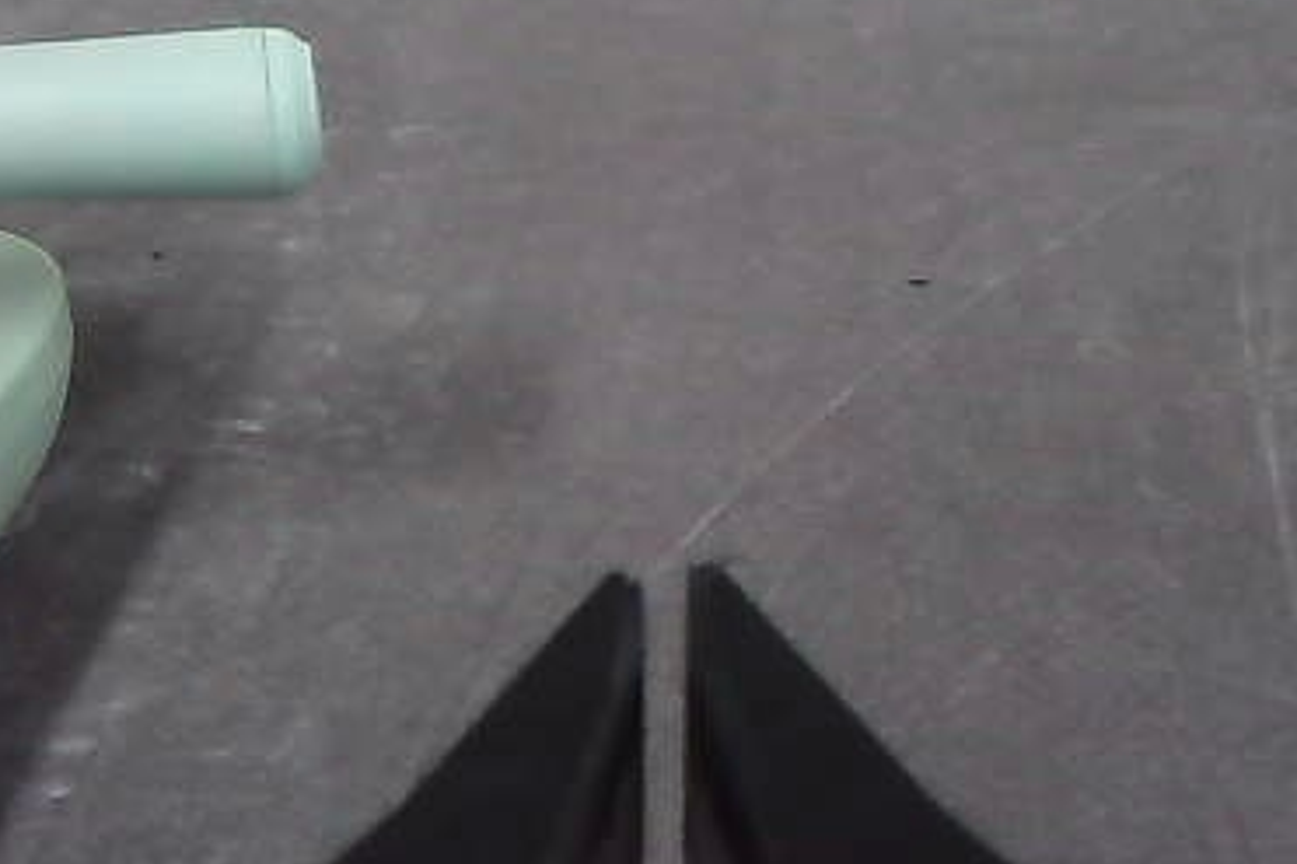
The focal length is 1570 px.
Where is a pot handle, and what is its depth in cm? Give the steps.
Location: (197, 110)
Endpoints: (75, 42), (77, 192)
Size in the image = √((77 - 75)² + (192 - 42)²) = 150 px
Physical size ≈ 2.7 cm
Depth = focal length × physical size / size in the image = 1570 × 2.7 / 150 = 28.3 cm
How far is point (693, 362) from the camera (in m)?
0.426
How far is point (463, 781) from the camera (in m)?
0.089
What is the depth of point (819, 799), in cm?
8.6
